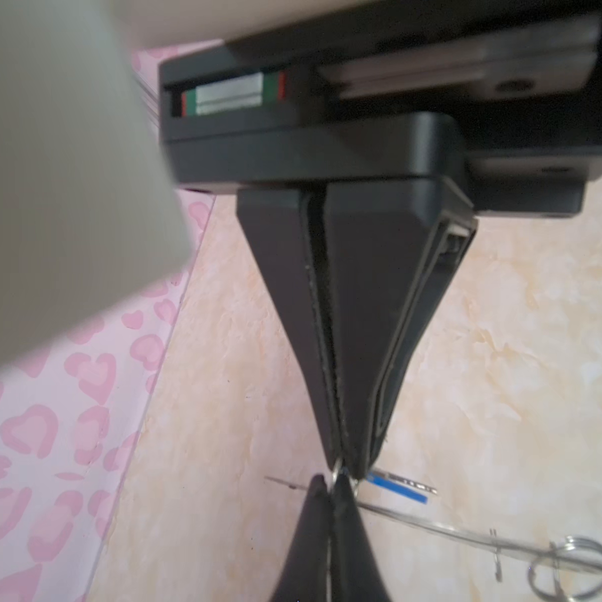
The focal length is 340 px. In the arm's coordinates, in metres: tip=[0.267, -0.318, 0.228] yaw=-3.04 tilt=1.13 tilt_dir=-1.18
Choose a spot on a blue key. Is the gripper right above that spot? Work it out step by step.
Blue key: pixel (399, 489)
Where the gripper would land: (483, 518)
Error right in the image: about -0.065 m
Error up in the image: about 0.021 m
Image right, in the arm's axes = (cos(yaw), sin(yaw)) = (cos(-3.04), sin(-3.04)) = (-0.995, -0.101)
Image up, in the arm's axes = (-sin(yaw), cos(yaw)) = (0.101, -0.995)
Move = error right * image right + error up * image up = -0.065 * (-0.995, -0.101) + 0.021 * (0.101, -0.995) = (0.067, -0.014) m
Target = tip + move = (0.267, -0.318) + (0.067, -0.014) = (0.334, -0.332) m
Length of the move = sqrt(0.067^2 + (-0.014)^2) = 0.068 m
Lined up (within 0.02 m)? 0.068 >= 0.02, so no
